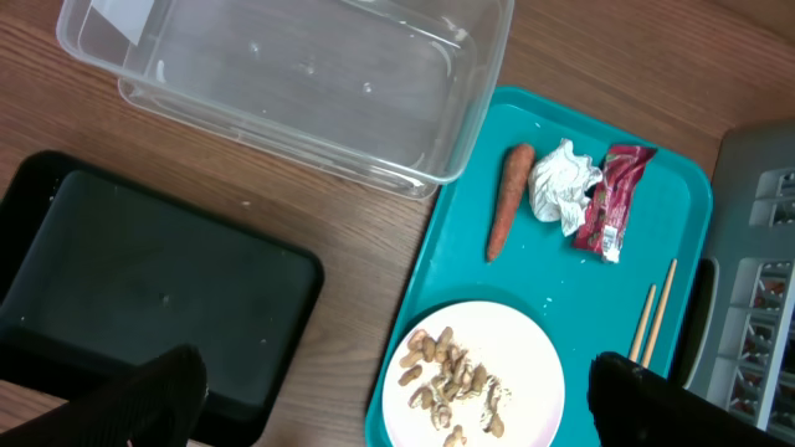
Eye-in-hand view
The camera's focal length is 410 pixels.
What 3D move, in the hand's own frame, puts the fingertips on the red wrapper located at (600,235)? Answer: You'd move 21.2 cm right, 12.3 cm down and 30.3 cm forward.
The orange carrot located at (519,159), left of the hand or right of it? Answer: Going by the photo, right.
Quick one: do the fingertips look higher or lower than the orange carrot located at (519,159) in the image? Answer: In the image, the fingertips appear lower than the orange carrot located at (519,159).
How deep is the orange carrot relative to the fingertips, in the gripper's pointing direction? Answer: 32.6 cm or so.
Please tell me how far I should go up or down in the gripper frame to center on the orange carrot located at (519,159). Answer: The gripper should go 4.9 cm down.
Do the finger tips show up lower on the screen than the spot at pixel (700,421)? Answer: No.
